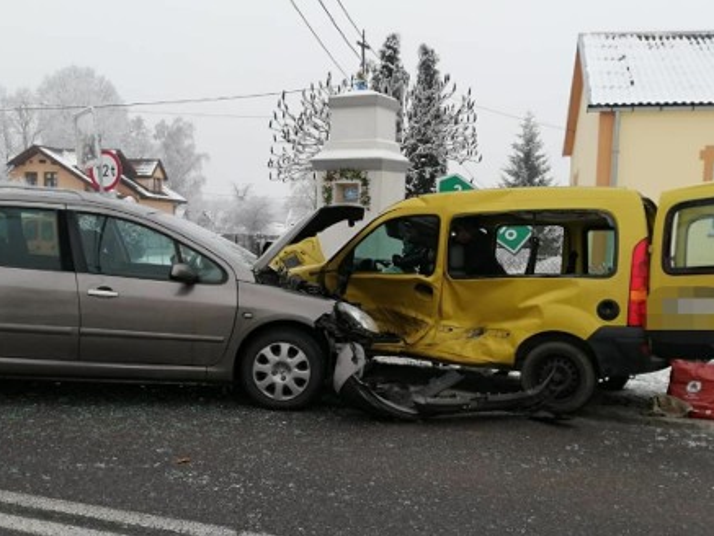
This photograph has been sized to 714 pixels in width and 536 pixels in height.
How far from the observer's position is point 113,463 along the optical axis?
449 cm

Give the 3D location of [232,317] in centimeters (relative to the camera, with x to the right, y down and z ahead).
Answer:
(-96, 39, 575)

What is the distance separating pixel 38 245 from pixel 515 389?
169 inches

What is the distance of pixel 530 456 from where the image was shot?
196 inches

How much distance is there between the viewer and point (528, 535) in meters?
3.71

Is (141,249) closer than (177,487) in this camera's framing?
No

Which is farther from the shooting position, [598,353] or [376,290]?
[376,290]

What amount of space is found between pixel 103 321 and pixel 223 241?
4.53 ft

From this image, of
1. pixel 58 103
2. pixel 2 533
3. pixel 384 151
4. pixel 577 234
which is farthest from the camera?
pixel 58 103

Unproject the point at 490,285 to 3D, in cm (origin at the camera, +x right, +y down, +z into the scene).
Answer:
(113, 15, 642)

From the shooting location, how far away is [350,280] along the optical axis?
7.15 m

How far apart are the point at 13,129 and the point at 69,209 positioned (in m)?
67.9

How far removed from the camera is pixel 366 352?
20.9ft

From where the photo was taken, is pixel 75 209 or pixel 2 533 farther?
pixel 75 209

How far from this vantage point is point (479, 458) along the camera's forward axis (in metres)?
4.89

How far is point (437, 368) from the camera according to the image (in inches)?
285

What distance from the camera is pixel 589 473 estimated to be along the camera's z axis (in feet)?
15.5

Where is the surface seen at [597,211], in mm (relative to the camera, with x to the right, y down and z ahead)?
(1907, -443, 6120)

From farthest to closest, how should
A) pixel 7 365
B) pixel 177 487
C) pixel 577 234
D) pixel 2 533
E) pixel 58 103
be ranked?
pixel 58 103 → pixel 577 234 → pixel 7 365 → pixel 177 487 → pixel 2 533

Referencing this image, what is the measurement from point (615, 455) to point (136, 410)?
350 centimetres

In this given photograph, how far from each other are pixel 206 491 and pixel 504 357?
3.02m

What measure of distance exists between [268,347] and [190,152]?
77.1m

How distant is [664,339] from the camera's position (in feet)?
19.1
